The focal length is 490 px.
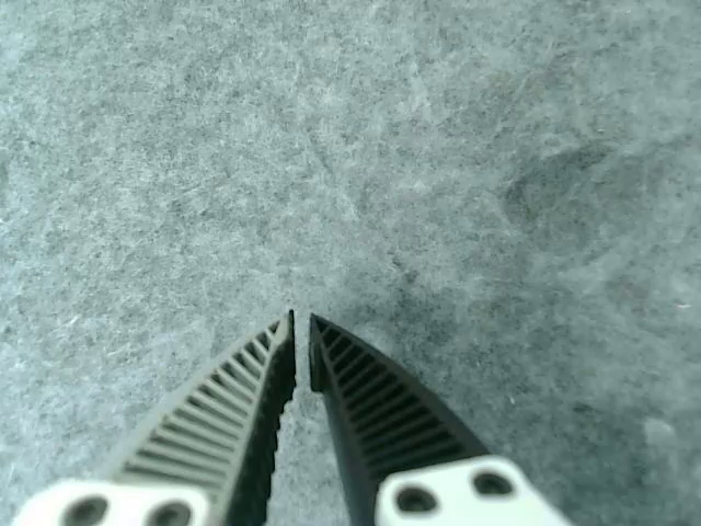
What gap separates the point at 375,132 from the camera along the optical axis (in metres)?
0.154

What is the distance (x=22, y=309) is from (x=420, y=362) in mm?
123

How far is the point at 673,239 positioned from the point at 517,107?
0.191ft

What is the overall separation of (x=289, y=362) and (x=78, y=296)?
0.252 feet

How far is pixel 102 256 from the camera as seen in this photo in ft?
0.507

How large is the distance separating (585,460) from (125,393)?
12.9cm

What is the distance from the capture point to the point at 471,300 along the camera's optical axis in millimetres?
141

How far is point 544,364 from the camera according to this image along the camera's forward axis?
0.136 m

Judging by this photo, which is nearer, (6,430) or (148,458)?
(148,458)

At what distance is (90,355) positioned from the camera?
0.488 ft

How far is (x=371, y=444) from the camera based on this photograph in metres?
0.089

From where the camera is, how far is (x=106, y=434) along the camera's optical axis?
143 mm

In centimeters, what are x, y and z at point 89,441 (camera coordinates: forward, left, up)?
(14.3, 7.5, -5.0)

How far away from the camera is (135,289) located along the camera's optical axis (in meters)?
0.151

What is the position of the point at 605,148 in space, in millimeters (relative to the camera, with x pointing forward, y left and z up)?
(146, -75, 35)

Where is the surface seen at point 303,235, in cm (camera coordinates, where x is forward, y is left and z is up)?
(14.9, 1.4, 1.0)

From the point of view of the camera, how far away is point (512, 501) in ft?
0.233

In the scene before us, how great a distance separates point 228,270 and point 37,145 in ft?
0.263

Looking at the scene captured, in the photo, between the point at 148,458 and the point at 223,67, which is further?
the point at 223,67

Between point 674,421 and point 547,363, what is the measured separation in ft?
0.114

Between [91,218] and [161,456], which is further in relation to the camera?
[91,218]
